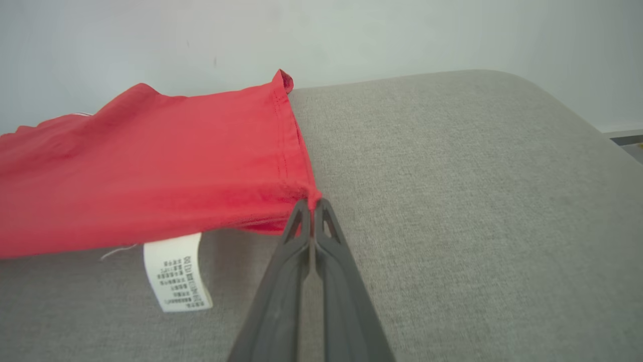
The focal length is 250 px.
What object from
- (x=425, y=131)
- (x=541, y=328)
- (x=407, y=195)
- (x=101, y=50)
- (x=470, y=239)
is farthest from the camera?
(x=101, y=50)

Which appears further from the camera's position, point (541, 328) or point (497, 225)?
point (497, 225)

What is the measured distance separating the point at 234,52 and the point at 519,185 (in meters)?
0.469

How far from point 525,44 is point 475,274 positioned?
0.531 meters

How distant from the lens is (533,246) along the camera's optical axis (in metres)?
0.154

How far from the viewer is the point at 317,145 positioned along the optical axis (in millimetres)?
231

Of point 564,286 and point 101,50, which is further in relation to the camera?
point 101,50

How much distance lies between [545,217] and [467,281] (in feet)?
0.276

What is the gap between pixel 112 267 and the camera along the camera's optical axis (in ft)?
0.529

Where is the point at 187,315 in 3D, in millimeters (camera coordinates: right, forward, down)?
(-79, 140, 68)

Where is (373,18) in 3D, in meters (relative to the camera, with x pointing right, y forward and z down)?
(0.087, 0.406, -0.305)

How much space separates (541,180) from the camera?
7.46 inches

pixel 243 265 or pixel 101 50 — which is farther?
pixel 101 50

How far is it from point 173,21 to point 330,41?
0.865ft

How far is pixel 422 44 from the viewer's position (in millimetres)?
437

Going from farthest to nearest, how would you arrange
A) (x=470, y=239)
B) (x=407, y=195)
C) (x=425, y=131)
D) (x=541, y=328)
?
(x=425, y=131), (x=407, y=195), (x=470, y=239), (x=541, y=328)

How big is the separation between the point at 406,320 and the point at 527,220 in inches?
4.53

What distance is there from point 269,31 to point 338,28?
0.390 ft

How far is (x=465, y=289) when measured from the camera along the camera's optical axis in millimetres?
140

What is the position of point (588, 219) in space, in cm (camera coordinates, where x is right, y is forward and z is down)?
(19.1, 16.5, 1.5)

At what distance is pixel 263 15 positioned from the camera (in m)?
0.393

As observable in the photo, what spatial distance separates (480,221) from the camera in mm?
167

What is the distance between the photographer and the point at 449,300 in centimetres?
13.8
